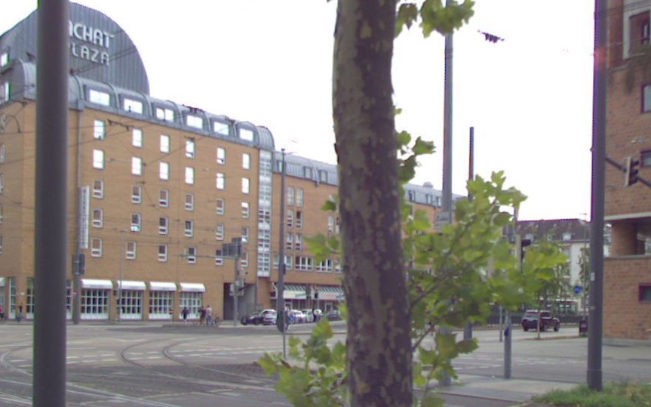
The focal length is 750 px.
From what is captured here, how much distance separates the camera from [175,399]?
12.3 meters

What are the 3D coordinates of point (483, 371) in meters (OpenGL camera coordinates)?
(4.12, -4.27, -19.36)

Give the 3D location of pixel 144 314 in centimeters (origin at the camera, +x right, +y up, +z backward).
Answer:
(-1831, -1094, -7547)

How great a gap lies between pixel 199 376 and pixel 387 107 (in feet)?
48.2

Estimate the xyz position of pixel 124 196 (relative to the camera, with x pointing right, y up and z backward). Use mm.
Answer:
(-19912, 568, -74958)

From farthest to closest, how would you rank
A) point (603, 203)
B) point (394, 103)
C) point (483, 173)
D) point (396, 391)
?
1. point (603, 203)
2. point (396, 391)
3. point (483, 173)
4. point (394, 103)

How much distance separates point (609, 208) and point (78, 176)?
163 ft

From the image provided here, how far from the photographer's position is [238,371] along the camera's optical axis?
1801 centimetres

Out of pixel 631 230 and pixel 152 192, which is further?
pixel 152 192

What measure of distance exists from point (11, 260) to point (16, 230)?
278cm

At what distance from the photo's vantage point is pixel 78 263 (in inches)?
2606

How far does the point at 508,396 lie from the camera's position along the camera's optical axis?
43.3 ft

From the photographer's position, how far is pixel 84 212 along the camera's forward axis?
70402 millimetres

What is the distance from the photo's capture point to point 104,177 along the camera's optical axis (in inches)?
2893

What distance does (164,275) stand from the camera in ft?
255

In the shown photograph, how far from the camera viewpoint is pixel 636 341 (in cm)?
3725

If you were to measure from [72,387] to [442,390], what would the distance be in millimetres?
7134

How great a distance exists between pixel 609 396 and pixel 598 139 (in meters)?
30.7

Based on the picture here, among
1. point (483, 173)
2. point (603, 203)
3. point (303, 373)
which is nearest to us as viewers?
point (483, 173)

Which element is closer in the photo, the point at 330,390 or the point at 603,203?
the point at 330,390

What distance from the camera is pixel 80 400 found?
1219cm

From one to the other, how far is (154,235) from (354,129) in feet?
250
